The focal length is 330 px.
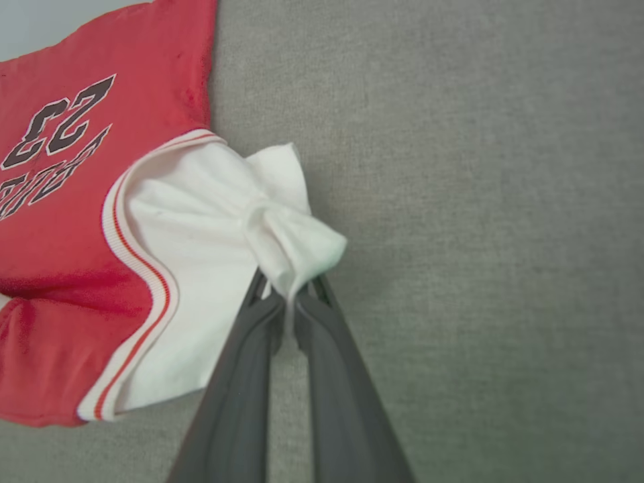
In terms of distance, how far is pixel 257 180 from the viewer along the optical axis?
0.442ft

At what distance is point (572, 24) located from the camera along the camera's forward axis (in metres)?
0.17

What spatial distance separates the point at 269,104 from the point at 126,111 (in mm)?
118

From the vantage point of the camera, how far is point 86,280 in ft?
0.55

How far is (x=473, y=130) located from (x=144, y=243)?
158mm

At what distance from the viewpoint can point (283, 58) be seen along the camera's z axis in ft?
0.67

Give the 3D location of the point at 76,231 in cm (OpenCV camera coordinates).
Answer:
(-14.6, -0.6, 17.8)

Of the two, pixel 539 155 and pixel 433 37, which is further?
pixel 433 37

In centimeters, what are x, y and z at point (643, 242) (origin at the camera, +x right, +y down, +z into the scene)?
(11.3, 0.0, 12.3)

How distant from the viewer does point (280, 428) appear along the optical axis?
0.418 ft

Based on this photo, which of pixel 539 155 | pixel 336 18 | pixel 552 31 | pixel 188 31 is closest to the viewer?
pixel 539 155

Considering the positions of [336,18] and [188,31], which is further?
[188,31]

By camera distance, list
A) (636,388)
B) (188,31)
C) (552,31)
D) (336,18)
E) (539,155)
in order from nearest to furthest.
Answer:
(636,388)
(539,155)
(552,31)
(336,18)
(188,31)

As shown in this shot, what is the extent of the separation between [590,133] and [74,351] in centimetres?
25.5

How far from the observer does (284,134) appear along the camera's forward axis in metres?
0.18

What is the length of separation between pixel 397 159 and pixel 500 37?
88 millimetres

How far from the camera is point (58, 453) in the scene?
149mm

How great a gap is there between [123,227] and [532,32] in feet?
0.72

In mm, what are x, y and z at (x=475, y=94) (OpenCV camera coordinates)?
(72, -70, 161)

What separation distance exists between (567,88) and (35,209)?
12.26 inches

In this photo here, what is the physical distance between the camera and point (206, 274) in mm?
138

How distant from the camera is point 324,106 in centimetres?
17.8

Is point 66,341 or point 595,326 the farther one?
point 66,341
